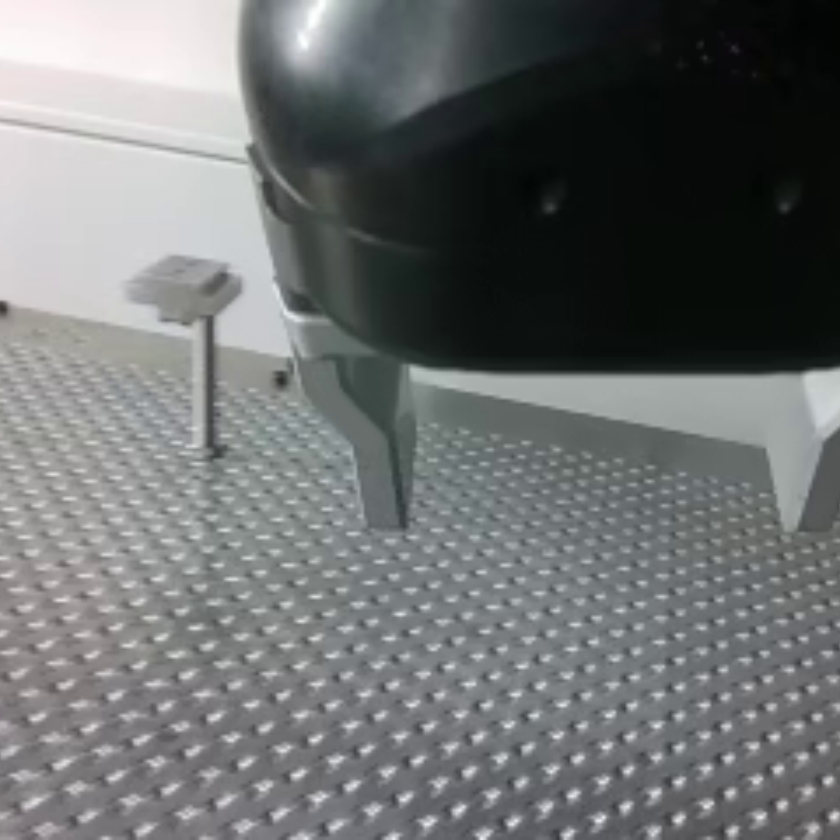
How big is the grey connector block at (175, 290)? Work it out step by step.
Real span ≈ 5.4 cm
Edges: (127, 290), (239, 290)
Span in the image = 239 - 127 = 112 px
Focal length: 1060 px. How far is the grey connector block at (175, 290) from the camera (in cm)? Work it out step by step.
Depth = focal length × real span / span in the image = 1060 × 5.4 / 112 = 51.1 cm
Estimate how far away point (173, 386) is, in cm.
67.7
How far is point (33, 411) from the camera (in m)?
0.62
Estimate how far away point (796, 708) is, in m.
0.47
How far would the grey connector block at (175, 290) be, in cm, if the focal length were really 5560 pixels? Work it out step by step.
Depth = focal length × real span / span in the image = 5560 × 5.4 / 112 = 268.1 cm
